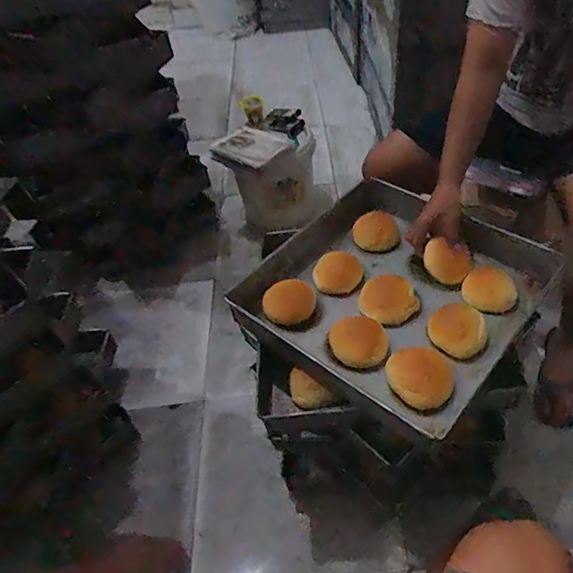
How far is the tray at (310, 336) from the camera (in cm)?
81.9
